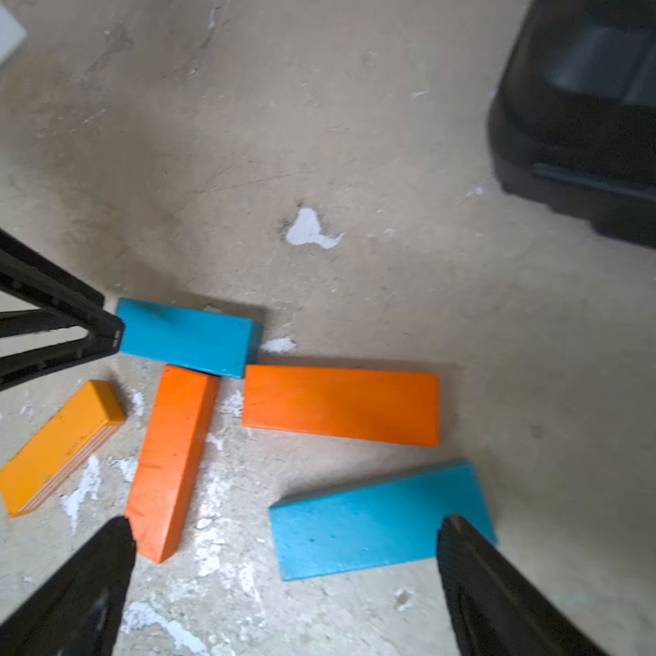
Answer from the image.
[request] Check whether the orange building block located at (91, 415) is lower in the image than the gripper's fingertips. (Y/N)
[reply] N
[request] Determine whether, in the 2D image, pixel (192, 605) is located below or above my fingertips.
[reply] Below
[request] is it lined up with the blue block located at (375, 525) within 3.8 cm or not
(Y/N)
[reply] N
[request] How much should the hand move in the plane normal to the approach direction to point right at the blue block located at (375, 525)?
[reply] 3.8 cm right, then 5.2 cm down
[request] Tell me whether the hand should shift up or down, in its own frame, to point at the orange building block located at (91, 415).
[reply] Down
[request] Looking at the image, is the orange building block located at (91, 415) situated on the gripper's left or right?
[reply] Left
